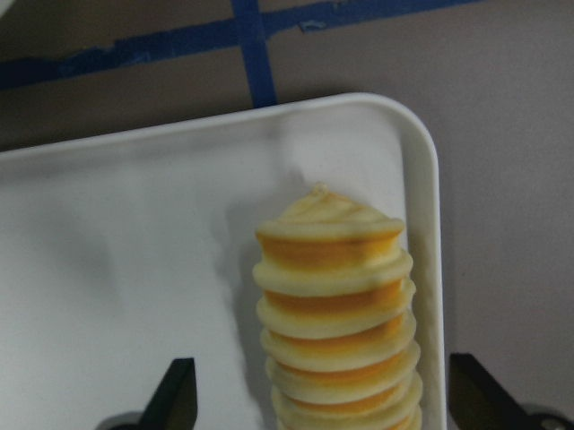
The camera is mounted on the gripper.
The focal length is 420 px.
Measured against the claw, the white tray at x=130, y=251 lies left.
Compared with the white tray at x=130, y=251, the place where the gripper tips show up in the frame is lower.
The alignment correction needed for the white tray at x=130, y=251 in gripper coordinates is 8.2 cm to the left and 3.9 cm up.
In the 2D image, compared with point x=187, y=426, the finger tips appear higher.
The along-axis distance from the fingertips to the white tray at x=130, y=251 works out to 1 inch.
